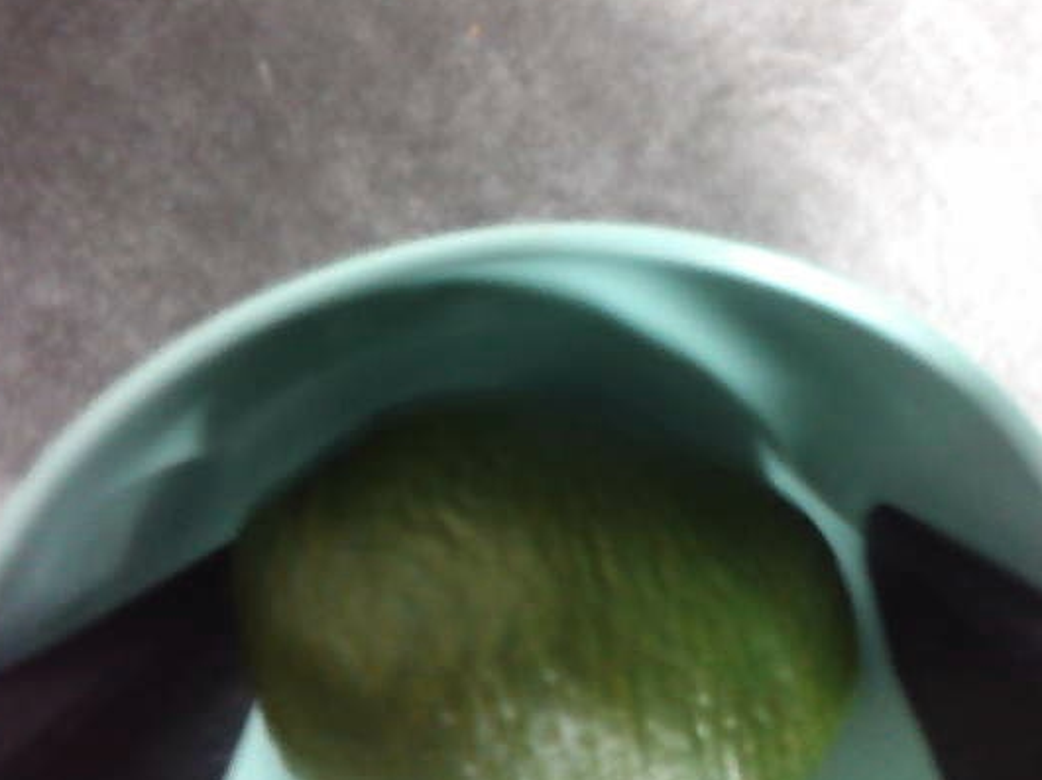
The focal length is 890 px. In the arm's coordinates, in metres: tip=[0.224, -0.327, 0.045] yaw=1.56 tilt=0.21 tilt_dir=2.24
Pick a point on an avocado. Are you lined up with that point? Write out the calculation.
Avocado: at (539, 604)
Spot straight below the gripper: (592, 535)
Gap right in the picture ≈ -0.010 m
Gap up in the picture ≈ 0.006 m, after correcting for the viewing angle (in raw pixels, the point is below the landing spot)
Picture right, in the arm's axes = (cos(yaw), sin(yaw)) = (cos(1.56), sin(1.56)) = (0.011, 1.000)
Picture up, in the arm's axes = (-sin(yaw), cos(yaw)) = (-1.000, 0.011)
Move = gap right × picture right + gap up × picture up = -0.010 × (0.011, 1.000) + 0.006 × (-1.000, 0.011) = (-0.006, -0.010) m
New position = tip + move = (0.224, -0.327) + (-0.006, -0.010) = (0.218, -0.337) m
Length of the move = √((-0.006)² + (-0.010)²) = 0.012 m
Lined up (within 0.02 m)? 0.012 < 0.02, so yes
